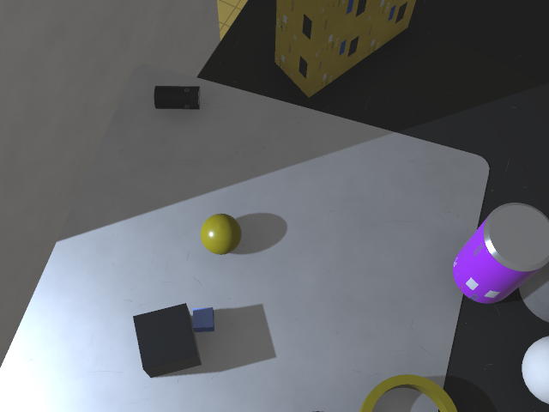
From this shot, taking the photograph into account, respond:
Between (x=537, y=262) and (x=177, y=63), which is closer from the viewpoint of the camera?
(x=537, y=262)

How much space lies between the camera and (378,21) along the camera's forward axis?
2.650ft

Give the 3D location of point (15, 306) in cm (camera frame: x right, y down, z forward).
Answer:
(-43.3, 16.8, 120.9)

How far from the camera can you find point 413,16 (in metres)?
0.888

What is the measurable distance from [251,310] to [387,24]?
1.183ft

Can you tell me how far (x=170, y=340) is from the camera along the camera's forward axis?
681 mm

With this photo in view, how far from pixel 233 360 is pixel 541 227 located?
0.321 meters

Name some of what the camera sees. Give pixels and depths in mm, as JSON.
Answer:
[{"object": "ball", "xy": [220, 233], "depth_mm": 732}, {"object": "can", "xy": [503, 253], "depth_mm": 644}]

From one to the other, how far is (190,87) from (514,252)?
394 millimetres

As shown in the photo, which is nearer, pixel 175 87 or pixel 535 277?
pixel 535 277

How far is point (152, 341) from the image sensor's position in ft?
2.231

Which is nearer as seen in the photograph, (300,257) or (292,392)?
(292,392)

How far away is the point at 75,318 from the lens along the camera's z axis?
2.424 ft

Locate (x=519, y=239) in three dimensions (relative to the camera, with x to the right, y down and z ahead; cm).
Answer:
(22.0, 3.0, 64.9)

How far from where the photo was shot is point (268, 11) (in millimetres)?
887

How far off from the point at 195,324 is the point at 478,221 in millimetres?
324

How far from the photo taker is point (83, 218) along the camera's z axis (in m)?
0.780

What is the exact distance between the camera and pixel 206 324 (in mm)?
719
